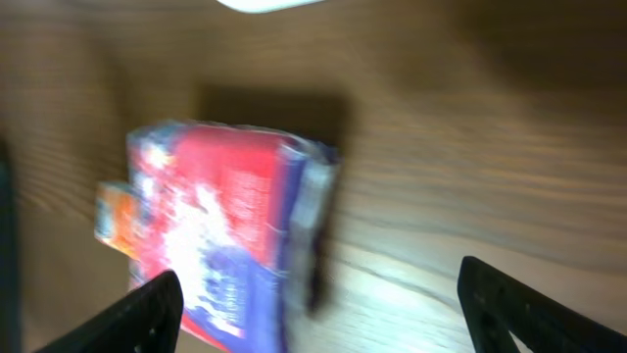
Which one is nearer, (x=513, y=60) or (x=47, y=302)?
(x=513, y=60)

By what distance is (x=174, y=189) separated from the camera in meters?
0.187

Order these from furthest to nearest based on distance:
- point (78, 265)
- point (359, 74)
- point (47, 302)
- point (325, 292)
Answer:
point (47, 302) > point (78, 265) > point (325, 292) > point (359, 74)

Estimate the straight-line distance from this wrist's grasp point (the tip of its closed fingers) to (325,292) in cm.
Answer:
12.8

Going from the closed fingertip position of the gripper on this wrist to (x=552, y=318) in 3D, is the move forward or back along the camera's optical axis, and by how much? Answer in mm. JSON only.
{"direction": "back", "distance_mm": 34}

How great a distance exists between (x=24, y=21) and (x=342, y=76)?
1.248 feet

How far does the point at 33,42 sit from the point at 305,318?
1.313 ft

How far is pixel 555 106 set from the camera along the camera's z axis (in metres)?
0.147

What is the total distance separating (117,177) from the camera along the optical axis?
303 millimetres

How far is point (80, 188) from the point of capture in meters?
0.335

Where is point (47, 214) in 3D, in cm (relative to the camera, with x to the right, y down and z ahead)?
(-31.2, 4.6, 37.3)

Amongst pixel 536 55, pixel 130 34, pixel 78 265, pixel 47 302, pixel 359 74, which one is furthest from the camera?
pixel 47 302

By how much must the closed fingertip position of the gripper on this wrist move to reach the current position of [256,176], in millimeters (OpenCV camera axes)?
(-27, -34, 64)

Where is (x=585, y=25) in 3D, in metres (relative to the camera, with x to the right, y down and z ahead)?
(0.121, -0.066, 0.139)

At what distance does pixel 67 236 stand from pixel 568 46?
18.45 inches

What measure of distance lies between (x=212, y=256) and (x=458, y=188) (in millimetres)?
140

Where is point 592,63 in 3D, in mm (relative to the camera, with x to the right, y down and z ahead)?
(124, -49, 139)

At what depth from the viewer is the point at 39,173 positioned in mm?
369

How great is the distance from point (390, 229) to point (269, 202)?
0.078 m

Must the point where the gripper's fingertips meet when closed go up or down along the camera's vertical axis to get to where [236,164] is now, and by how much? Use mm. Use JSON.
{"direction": "up", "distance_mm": 40}

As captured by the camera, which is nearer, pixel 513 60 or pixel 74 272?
pixel 513 60

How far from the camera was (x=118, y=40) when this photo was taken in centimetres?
27.9

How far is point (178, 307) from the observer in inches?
3.88

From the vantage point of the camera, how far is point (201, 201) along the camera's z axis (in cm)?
17.5

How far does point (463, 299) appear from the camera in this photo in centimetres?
9.4

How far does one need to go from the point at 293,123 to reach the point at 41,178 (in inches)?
13.64
